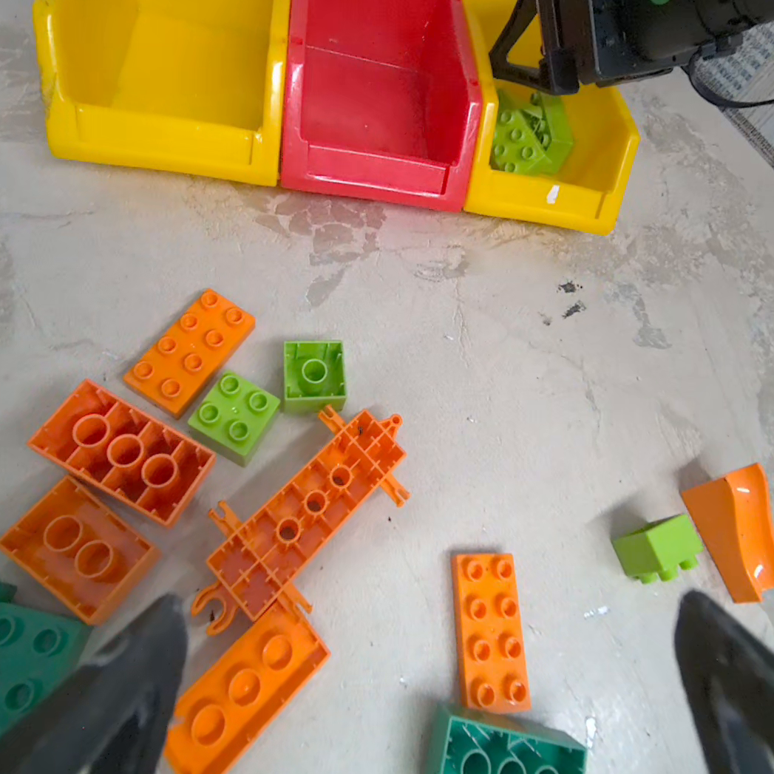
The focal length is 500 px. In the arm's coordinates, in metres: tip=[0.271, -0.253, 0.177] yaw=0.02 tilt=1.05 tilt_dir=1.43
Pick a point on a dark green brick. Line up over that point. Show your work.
Dark green brick: at (504, 754)
Spot straight below the gripper: (329, 642)
Gap right in the image ~ 0.076 m
Gap up in the image ~ -0.039 m
Image right, in the arm's axes = (cos(yaw), sin(yaw)) = (cos(0.02), sin(0.02)) = (1.000, 0.020)
Image up, in the arm's axes = (-sin(yaw), cos(yaw)) = (-0.020, 1.000)
Move = gap right * image right + gap up * image up = 0.076 * (1.000, 0.020) + (-0.039) * (-0.020, 1.000) = (0.077, -0.037) m
Target = tip + move = (0.271, -0.253) + (0.077, -0.037) = (0.348, -0.290) m
Length of the move = sqrt(0.077**2 + (-0.037)**2) = 0.085 m
Lined up to begin with (within 0.02 m)? 0.085 >= 0.02, so no
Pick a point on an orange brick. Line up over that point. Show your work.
Orange brick: at (489, 632)
Spot straight below the gripper: (329, 642)
Gap right in the image ~ 0.077 m
Gap up in the image ~ 0.004 m
Image right, in the arm's axes = (cos(yaw), sin(yaw)) = (cos(0.02), sin(0.02)) = (1.000, 0.020)
Image up, in the arm's axes = (-sin(yaw), cos(yaw)) = (-0.020, 1.000)
Move = gap right * image right + gap up * image up = 0.077 * (1.000, 0.020) + 0.004 * (-0.020, 1.000) = (0.077, 0.006) m
Target = tip + move = (0.271, -0.253) + (0.077, 0.006) = (0.348, -0.247) m
Length of the move = sqrt(0.077**2 + 0.006**2) = 0.077 m
Lined up to begin with (within 0.02 m)? 0.077 >= 0.02, so no
